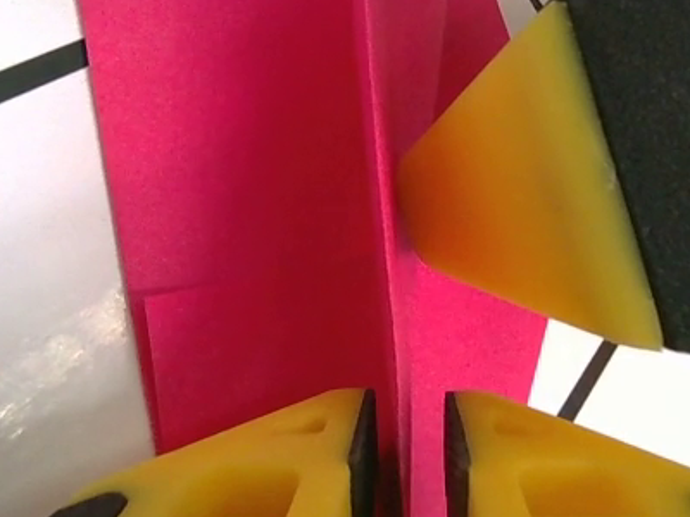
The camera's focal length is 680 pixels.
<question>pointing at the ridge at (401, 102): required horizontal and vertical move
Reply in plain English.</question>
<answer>Move 0 in to the left and 1 in up to align with the ridge at (401, 102).</answer>
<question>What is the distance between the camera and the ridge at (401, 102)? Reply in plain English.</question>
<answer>5 in, roughly.</answer>
